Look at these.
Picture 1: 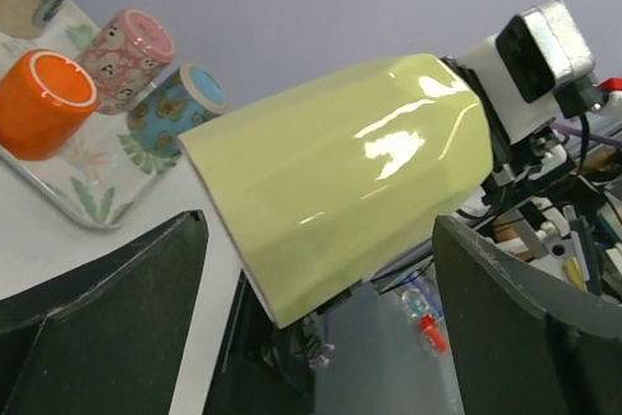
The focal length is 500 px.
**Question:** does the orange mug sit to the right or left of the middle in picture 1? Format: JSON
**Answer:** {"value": "left"}

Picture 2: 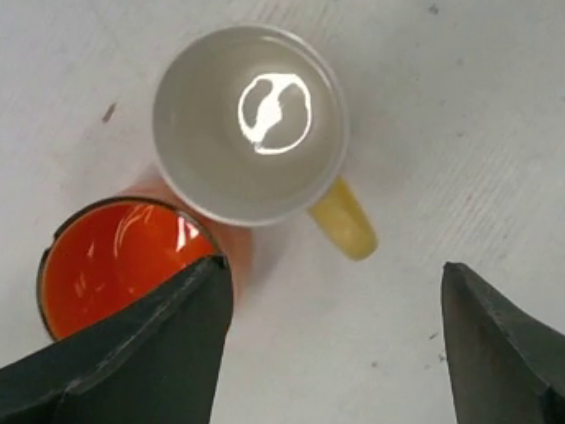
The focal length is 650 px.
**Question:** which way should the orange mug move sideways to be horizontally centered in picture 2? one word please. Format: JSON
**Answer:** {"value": "right"}

